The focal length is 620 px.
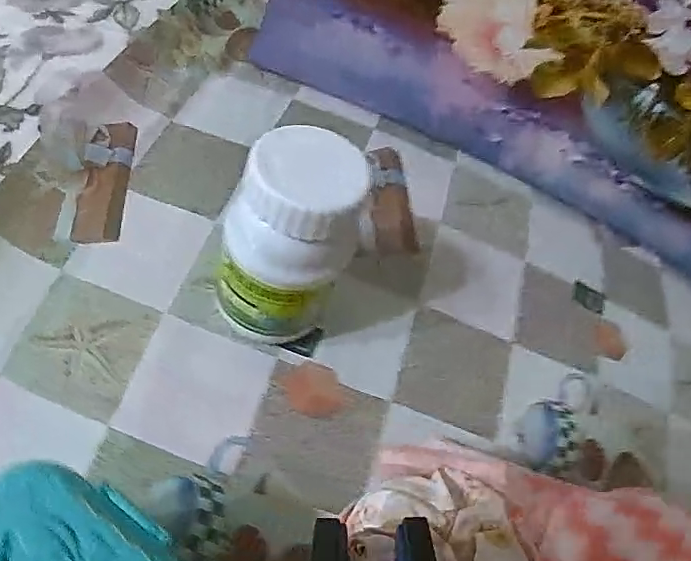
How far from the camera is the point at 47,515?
0.156 m

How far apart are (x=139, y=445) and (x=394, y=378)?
0.136 meters

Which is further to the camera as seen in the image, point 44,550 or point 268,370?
point 268,370

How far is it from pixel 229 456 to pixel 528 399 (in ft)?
0.568

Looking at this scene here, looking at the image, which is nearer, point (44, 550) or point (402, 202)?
point (44, 550)

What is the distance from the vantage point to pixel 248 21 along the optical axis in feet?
1.562

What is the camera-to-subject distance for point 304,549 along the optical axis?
10.09 inches

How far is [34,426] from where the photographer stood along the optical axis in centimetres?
25.3

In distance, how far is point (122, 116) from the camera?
1.216 feet

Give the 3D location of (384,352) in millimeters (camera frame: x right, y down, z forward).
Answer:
(21, 39, 329)

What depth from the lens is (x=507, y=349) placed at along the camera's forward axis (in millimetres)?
353

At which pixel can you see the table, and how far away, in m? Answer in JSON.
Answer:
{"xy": [466, 333], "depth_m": 0.352}

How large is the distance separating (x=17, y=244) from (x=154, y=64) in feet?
0.565

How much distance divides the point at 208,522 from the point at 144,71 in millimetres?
300

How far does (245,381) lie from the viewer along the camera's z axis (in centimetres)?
29.7

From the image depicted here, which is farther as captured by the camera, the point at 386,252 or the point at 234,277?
the point at 386,252

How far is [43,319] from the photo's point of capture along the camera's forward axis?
11.16 inches

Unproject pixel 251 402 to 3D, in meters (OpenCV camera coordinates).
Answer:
(-0.046, 0.059, 0.291)
